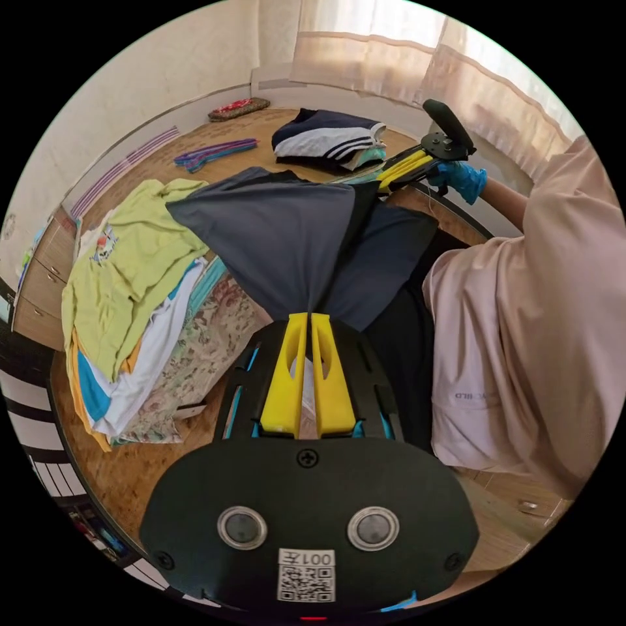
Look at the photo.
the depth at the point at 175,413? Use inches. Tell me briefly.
The point at 175,413 is at a depth of 19.4 in.
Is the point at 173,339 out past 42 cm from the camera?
No
